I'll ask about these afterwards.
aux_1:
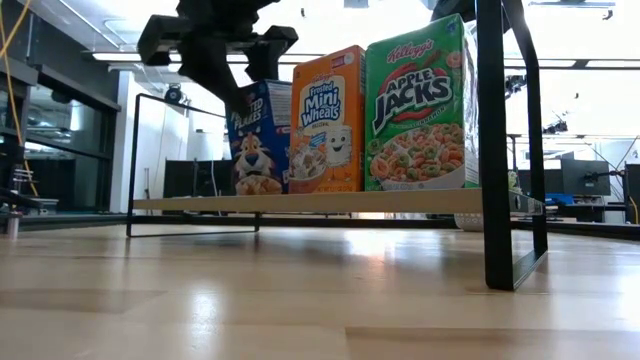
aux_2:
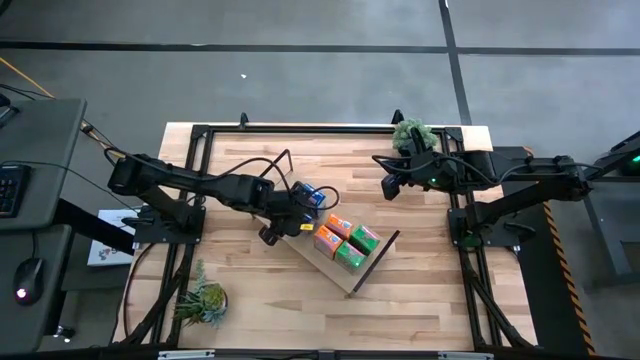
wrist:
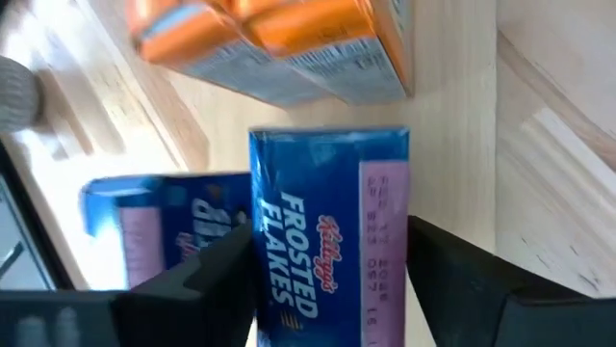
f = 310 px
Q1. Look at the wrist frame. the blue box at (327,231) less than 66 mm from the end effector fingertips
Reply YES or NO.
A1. YES

